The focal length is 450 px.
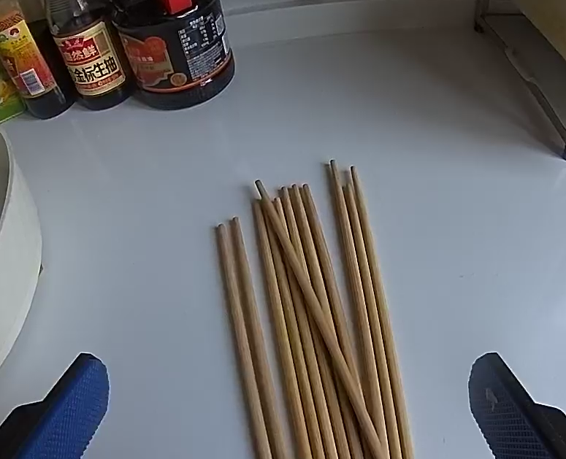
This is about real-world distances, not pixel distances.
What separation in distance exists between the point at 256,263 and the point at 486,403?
0.748 feet

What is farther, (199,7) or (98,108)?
(98,108)

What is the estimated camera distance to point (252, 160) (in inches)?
14.51

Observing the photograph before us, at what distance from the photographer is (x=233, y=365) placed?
0.891 feet

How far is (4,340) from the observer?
0.882 ft

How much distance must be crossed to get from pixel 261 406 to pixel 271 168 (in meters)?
0.189

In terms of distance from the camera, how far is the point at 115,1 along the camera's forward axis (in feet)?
1.097

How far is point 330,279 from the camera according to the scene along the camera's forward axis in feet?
0.967

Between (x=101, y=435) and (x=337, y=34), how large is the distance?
449 mm

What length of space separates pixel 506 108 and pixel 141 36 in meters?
0.338

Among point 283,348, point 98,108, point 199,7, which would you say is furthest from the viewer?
point 98,108

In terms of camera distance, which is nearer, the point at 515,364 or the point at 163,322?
the point at 515,364

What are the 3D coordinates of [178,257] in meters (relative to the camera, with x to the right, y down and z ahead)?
(-0.076, 0.020, 0.322)

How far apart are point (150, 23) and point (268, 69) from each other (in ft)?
0.460

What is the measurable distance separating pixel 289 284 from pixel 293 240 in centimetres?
3.4

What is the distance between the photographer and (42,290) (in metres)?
0.319

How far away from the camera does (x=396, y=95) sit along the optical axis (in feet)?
1.313

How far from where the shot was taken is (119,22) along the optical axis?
34.8 centimetres

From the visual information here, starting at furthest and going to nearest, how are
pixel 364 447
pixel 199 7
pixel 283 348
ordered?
pixel 199 7, pixel 283 348, pixel 364 447

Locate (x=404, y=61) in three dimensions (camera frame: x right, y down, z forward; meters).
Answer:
(0.125, -0.174, 0.430)

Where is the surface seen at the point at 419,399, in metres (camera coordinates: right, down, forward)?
(0.082, 0.102, 0.247)

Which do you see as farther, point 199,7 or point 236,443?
point 199,7

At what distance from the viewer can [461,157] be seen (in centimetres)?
34.9
